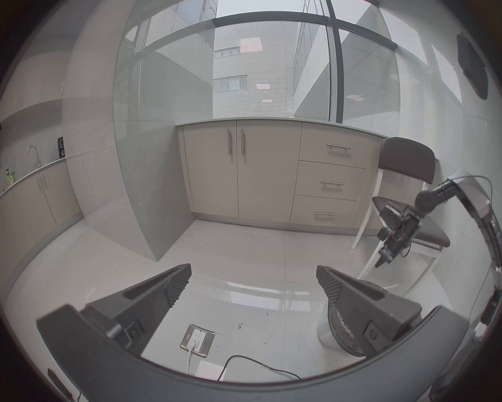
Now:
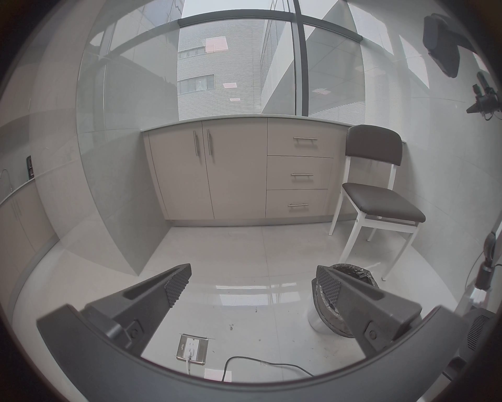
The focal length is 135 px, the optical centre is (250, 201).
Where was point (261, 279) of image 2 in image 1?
[277, 283]
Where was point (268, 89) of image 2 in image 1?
[303, 93]
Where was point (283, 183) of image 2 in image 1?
[312, 189]
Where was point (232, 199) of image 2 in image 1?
[258, 200]
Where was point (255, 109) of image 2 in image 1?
[287, 112]
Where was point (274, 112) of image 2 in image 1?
[307, 116]
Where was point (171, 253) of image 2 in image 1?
[192, 244]
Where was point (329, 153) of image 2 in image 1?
[362, 163]
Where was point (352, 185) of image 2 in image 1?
[381, 199]
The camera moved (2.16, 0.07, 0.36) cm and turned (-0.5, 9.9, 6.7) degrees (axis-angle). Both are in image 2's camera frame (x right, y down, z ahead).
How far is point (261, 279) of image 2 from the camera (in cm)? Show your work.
In image 1: (277, 283)
Lens distortion: too large to triangulate
Estimated depth ~ 65.7 cm
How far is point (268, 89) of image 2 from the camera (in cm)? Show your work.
In image 1: (303, 93)
Lens distortion: too large to triangulate
Estimated depth ~ 101.3 cm
